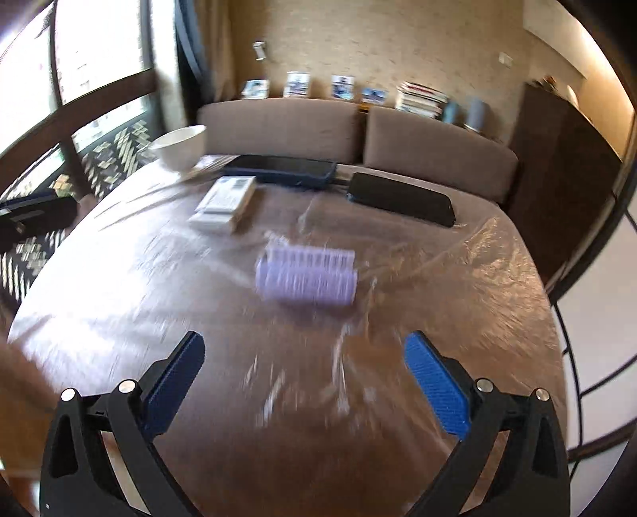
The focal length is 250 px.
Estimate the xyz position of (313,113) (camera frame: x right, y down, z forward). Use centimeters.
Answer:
(3.8, -81.1, 111.2)

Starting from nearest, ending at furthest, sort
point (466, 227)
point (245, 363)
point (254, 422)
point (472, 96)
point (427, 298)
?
point (254, 422) < point (245, 363) < point (427, 298) < point (466, 227) < point (472, 96)

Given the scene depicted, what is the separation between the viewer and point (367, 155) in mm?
1251

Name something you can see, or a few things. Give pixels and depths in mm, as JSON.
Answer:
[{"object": "purple hair roller", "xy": [306, 274], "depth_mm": 175}, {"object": "white box", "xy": [224, 203], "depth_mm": 256}]

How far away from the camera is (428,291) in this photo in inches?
7.98

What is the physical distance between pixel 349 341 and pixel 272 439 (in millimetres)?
89

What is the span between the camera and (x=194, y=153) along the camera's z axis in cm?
29.1

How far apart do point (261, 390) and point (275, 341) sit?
3.9 cm

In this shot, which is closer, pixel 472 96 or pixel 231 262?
pixel 231 262

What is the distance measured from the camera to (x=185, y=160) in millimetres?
296

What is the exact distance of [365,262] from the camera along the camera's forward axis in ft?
0.741

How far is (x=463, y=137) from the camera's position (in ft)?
3.321

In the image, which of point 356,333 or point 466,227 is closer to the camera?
point 356,333

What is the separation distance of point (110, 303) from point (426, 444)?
0.296 meters

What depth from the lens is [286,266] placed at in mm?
177

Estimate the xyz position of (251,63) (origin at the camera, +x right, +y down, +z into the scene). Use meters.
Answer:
(-0.356, -1.309, 1.134)

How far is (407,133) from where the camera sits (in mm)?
1094

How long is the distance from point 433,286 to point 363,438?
0.146 meters
